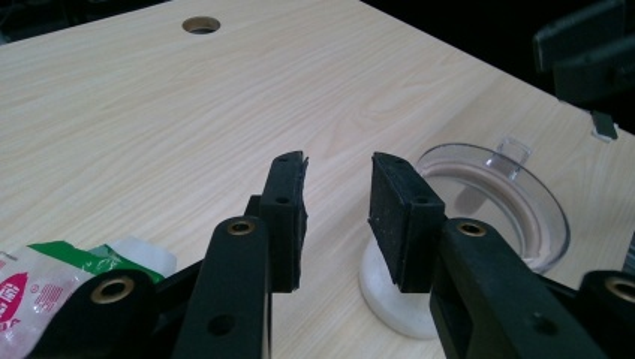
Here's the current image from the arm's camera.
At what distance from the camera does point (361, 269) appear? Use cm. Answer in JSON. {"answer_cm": 22.8}
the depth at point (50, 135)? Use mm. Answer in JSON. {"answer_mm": 287}
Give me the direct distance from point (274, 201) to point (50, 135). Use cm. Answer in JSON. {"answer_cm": 31.0}
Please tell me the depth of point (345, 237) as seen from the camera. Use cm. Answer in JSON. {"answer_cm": 25.4}
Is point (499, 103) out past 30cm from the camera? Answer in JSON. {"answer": true}
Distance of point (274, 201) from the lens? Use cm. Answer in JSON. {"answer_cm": 8.1}
